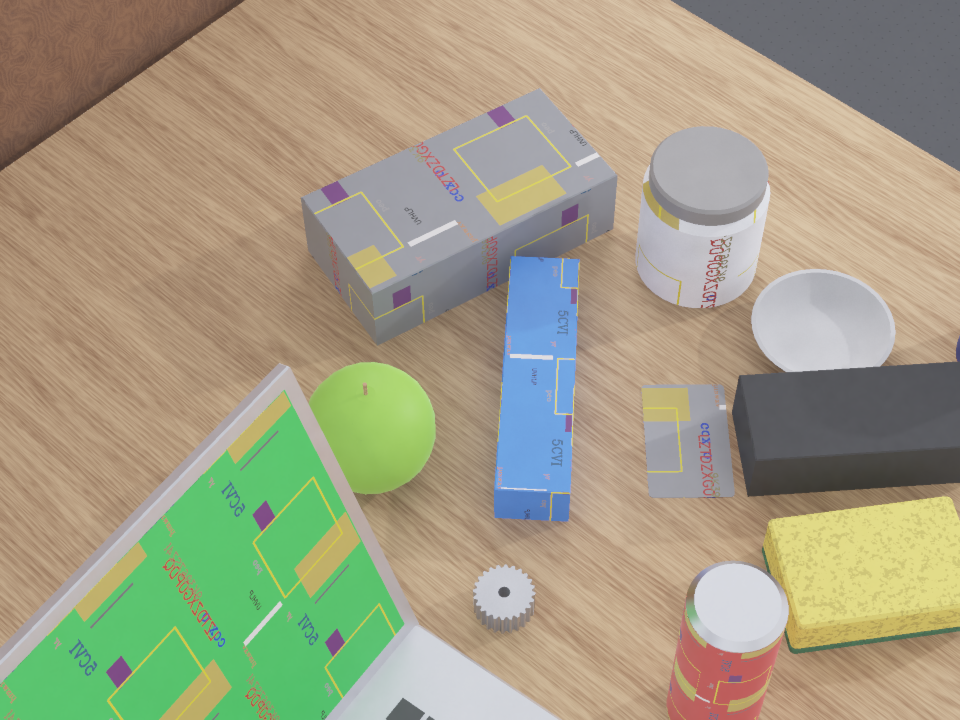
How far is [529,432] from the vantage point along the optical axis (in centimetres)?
106.5

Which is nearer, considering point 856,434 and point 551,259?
point 856,434

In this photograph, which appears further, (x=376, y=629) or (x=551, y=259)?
(x=551, y=259)

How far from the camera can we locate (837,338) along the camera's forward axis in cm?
114.3

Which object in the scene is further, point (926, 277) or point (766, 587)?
point (926, 277)

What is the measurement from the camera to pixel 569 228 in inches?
46.18

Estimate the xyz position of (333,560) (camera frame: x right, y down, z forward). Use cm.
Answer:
(-8.0, 11.0, 94.2)

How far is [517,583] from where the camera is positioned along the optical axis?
1.02 meters

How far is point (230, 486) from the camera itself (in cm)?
86.6

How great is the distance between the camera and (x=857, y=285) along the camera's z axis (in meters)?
1.15

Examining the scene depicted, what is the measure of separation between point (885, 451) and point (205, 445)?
42.9 cm

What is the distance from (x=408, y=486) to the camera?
1.08 m

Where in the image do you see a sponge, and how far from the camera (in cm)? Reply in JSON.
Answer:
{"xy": [867, 573], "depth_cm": 100.5}

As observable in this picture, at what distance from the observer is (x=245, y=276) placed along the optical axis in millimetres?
1184

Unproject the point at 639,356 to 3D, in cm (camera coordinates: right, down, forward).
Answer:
(10.6, -0.2, 114.1)

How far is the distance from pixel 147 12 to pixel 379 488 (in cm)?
46.0

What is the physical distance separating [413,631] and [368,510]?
9.6 centimetres

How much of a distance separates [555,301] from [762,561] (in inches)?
8.52
